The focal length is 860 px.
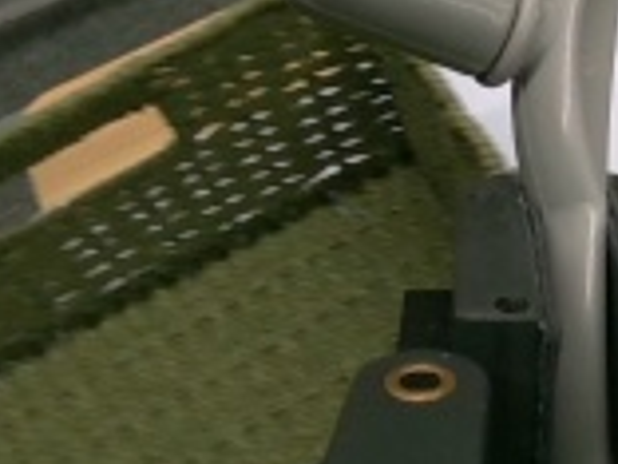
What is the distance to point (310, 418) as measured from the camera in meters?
0.345

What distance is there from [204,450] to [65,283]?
0.092 metres

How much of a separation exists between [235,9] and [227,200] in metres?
0.094

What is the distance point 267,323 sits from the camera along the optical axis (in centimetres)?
36.9

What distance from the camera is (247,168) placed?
0.367m

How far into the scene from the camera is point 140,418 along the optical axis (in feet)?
1.192

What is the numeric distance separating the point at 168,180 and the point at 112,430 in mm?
102

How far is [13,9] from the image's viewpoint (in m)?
1.431

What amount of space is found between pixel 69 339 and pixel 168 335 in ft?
0.143

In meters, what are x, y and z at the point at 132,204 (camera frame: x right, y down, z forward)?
(-0.068, -0.011, 0.361)

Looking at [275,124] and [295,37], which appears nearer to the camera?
[295,37]

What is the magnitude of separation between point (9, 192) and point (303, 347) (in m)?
0.125

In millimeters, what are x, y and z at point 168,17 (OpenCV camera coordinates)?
(-214, -337, 1404)

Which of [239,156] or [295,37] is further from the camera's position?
[239,156]

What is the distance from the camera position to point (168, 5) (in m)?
1.417

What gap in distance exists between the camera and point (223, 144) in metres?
0.354

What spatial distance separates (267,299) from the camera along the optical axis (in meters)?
0.375

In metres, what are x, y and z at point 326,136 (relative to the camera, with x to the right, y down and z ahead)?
(0.009, -0.040, 0.369)

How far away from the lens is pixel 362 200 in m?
0.385

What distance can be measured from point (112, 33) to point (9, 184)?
1.128 meters
